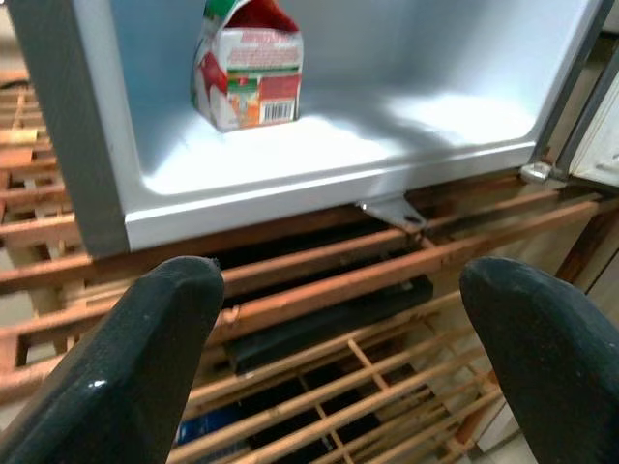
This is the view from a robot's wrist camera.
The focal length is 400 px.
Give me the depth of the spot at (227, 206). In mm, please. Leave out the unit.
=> 256
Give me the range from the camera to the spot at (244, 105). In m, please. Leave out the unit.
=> 0.309
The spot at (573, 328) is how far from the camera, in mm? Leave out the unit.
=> 65
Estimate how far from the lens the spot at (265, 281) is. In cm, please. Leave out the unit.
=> 26.3
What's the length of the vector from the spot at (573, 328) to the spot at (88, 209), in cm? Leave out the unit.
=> 22.8
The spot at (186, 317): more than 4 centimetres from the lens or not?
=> yes
